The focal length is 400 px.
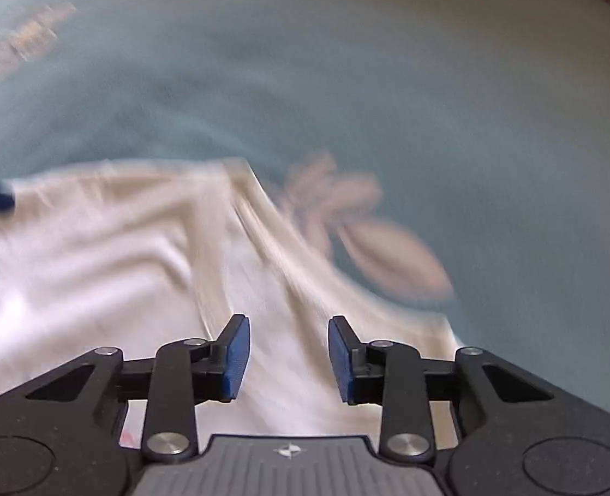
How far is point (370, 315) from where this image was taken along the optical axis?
204 millimetres

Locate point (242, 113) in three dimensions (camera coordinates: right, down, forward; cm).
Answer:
(-4.5, -9.8, 28.2)

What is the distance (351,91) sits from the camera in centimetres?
27.9

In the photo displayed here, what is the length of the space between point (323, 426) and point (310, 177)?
0.145 metres

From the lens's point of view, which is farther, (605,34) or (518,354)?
(605,34)

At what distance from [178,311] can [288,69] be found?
20.2 centimetres

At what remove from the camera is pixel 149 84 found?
31.2 centimetres

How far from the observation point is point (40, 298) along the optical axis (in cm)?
22.9

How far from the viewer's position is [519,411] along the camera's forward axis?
0.063 meters

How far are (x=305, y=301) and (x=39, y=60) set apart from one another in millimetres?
433

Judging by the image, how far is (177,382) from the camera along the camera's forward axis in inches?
3.03

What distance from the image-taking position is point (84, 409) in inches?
2.48

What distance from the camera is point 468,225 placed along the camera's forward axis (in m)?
0.221

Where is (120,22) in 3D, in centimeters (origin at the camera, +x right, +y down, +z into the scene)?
(-20.8, -25.5, 37.6)

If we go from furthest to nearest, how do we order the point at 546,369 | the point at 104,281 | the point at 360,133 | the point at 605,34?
the point at 605,34, the point at 360,133, the point at 104,281, the point at 546,369

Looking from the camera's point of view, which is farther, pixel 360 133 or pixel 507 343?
pixel 360 133

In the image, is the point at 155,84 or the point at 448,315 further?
the point at 155,84

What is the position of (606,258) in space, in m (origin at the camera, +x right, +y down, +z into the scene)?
(0.185, 0.009, 0.200)

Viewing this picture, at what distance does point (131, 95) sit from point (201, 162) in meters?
0.114

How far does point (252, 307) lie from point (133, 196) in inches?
4.59

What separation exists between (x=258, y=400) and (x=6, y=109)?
40.4 cm

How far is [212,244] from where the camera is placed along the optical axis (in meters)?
0.229

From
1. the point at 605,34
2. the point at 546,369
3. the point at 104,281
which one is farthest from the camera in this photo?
the point at 605,34
